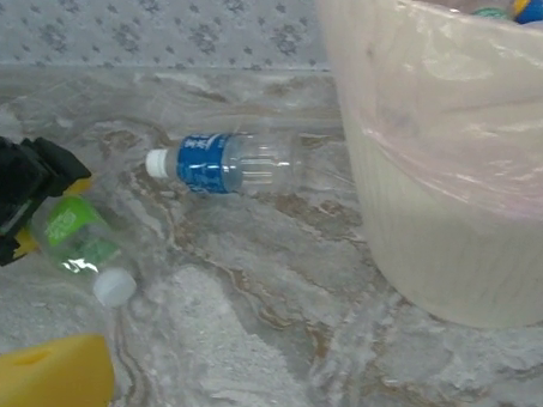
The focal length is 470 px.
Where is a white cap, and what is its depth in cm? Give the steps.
Pixel: (114, 287)
Endpoints: (100, 273), (127, 300)
Size in the image = sqrt((127 - 100)**2 + (300 - 273)**2) = 38 px
True size ~ 3.5 cm
Distance from the camera = focal length * true size / size in the image = 470 * 3.5 / 38 = 43.3 cm
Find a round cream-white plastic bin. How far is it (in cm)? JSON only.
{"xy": [480, 269], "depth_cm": 29.9}
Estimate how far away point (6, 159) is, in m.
0.386
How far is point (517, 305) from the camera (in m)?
0.345
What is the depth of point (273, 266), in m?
0.445
